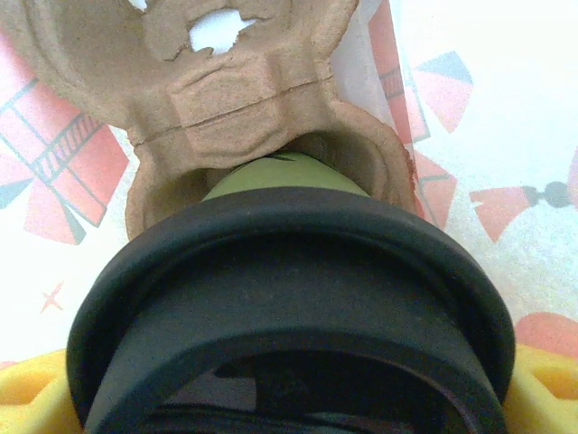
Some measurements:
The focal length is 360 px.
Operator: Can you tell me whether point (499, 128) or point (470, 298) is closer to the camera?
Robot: Point (470, 298) is nearer the lens.
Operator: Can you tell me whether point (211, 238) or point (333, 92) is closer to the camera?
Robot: Point (211, 238) is nearer the lens.
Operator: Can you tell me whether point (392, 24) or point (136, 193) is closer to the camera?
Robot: Point (392, 24) is nearer the lens.
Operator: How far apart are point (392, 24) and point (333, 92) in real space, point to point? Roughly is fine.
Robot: I get 3 centimeters.
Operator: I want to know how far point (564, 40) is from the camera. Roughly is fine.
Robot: Somewhere near 14 centimeters.
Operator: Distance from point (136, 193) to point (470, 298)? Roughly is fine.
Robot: Approximately 14 centimeters.
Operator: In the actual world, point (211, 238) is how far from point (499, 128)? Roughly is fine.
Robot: Around 15 centimeters, point to point.
